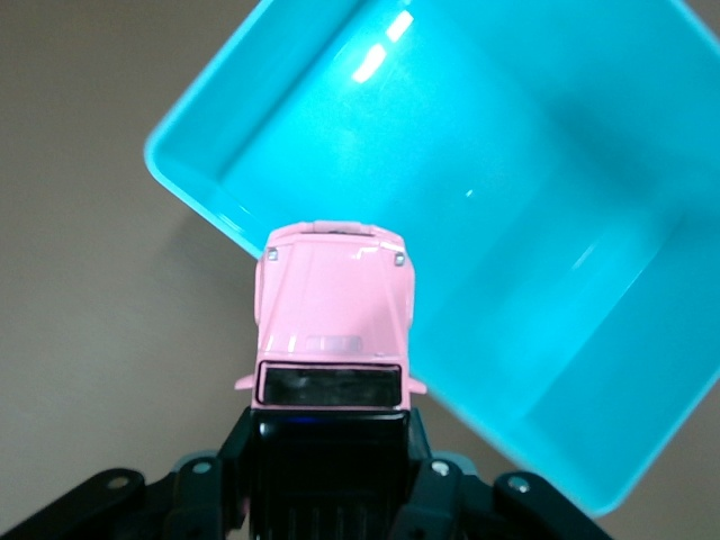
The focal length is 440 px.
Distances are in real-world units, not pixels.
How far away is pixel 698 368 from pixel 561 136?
0.183 meters

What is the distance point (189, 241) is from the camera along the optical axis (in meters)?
0.305

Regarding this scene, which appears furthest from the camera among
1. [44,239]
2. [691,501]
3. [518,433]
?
[691,501]

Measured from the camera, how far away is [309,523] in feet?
0.404

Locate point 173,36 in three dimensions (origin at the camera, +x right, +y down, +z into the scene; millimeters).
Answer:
(-128, -160, 293)

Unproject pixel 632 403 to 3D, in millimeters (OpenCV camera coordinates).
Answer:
(175, 85, 280)

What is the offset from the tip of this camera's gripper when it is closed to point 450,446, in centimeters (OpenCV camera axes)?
(8.0, 7.8, 17.8)

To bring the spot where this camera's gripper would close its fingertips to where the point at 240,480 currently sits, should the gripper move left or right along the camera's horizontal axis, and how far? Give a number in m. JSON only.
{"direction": "left", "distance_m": 0.025}

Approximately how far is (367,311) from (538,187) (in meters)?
0.249

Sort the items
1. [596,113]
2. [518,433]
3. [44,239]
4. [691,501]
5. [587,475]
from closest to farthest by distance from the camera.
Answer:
1. [587,475]
2. [44,239]
3. [596,113]
4. [518,433]
5. [691,501]

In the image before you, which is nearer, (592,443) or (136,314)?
(592,443)

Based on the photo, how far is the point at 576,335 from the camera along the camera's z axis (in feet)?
1.143

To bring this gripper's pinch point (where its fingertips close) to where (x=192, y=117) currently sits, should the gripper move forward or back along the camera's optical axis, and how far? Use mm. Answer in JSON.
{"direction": "forward", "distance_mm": 53}

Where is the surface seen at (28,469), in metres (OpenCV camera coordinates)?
(-0.236, 0.140, 0.304)

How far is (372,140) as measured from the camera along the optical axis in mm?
314

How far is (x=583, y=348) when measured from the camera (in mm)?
348

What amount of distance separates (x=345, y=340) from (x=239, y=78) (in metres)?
0.164

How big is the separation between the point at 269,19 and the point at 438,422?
292 millimetres

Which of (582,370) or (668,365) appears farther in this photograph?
(582,370)

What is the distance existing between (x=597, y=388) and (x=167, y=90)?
367 millimetres

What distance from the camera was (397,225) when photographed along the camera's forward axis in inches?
12.67

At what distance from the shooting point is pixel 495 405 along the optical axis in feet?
1.130

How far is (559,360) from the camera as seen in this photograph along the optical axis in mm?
348

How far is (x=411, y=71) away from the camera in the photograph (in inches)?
12.31

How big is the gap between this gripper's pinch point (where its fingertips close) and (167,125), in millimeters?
158

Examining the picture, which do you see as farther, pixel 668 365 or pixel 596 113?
pixel 596 113

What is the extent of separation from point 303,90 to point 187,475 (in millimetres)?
264
